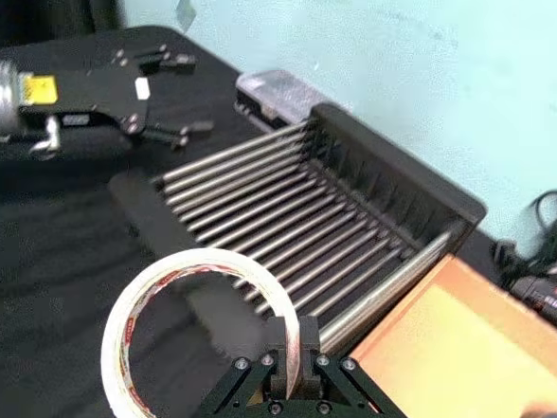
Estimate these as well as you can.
Prompt: Does the spot at pixel (72,77) fall at a range of less than 30in from the camera?
(A) No (B) Yes
Response: B

Prompt: What depth would a depth sensor at the camera report for the white tape located at (196,335)?
(A) 3.5in (B) 6.6in (C) 12.4in
Response: C

Prompt: Given the spot at pixel (222,51) and the spot at pixel (153,170), return the one closer to the camera.
(A) the spot at pixel (153,170) (B) the spot at pixel (222,51)
Response: A

